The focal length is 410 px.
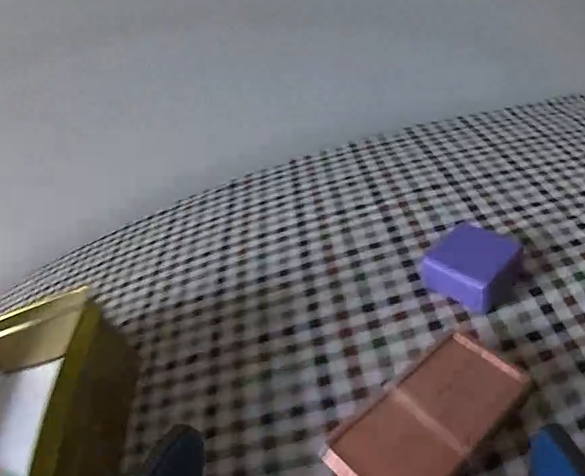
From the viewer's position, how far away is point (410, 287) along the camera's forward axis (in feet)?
0.654

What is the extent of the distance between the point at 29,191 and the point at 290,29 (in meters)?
0.294

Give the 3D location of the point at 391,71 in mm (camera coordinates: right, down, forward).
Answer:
(84, -156, 350)

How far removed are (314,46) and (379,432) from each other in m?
0.315

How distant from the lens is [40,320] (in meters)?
0.219

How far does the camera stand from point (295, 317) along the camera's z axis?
0.205m

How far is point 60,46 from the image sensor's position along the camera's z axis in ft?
0.981

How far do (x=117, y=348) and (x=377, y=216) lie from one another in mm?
174

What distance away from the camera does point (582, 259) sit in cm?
17.7

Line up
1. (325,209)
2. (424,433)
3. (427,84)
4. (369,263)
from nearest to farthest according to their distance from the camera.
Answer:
(424,433)
(369,263)
(325,209)
(427,84)

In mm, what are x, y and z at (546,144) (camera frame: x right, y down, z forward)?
(204, -87, 289)

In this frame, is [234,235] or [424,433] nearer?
[424,433]

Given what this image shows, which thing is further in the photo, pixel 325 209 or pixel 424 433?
pixel 325 209

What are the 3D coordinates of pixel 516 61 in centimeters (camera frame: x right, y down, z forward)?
(21.5, -19.2, 34.9)

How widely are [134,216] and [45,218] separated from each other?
104 mm

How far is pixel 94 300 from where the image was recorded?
196 millimetres

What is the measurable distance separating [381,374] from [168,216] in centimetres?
25.3

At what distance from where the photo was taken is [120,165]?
1.210 ft

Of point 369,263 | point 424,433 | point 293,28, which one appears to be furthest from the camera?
point 293,28

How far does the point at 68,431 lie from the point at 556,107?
47.2 cm

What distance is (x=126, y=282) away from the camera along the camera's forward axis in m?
0.288

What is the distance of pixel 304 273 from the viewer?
23.2 cm

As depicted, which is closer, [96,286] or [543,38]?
[96,286]
